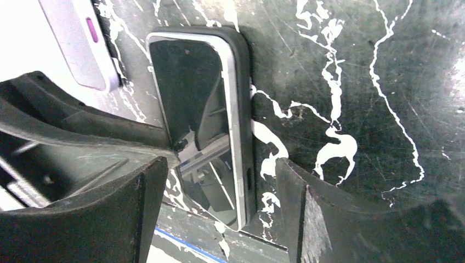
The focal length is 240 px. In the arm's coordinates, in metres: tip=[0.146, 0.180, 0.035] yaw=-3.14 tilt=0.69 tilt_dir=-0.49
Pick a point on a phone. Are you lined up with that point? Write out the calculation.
Phone: at (199, 55)
Going straight down, the gripper lands at: (228, 155)
Gap right in the picture ≈ -0.019 m
Gap up in the picture ≈ 0.062 m
Picture right, in the arm's axes = (cos(yaw), sin(yaw)) = (cos(-3.14), sin(-3.14)) = (-1.000, -0.002)
Picture up, in the arm's axes = (-sin(yaw), cos(yaw)) = (0.002, -1.000)
Move = gap right × picture right + gap up × picture up = -0.019 × (-1.000, -0.002) + 0.062 × (0.002, -1.000) = (0.019, -0.062) m
Target = tip + move = (0.146, 0.180) + (0.019, -0.062) = (0.165, 0.118) m
Distance to move = √(0.019² + (-0.062)²) = 0.065 m
Lined up (within 0.02 m)? 0.065 ≥ 0.02, so no
